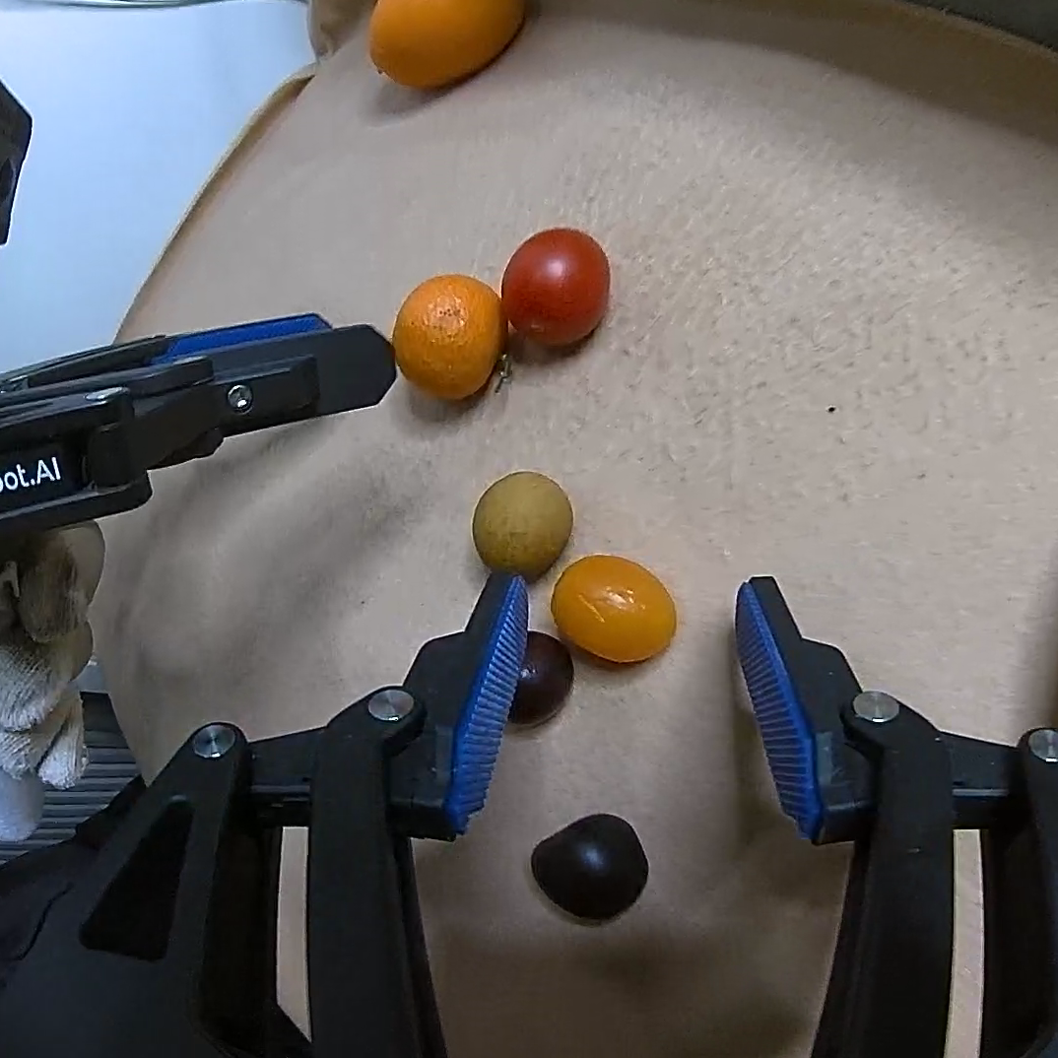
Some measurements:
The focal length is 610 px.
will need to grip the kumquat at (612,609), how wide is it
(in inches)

Around 1.1 inches across.

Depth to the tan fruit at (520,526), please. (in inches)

About 5.5 inches from the camera.

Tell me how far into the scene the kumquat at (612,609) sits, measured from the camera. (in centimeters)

Around 12.7 centimeters.

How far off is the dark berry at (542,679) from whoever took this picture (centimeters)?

13.3 centimeters from the camera.

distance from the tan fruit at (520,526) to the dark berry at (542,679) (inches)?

It comes to 1.4 inches.

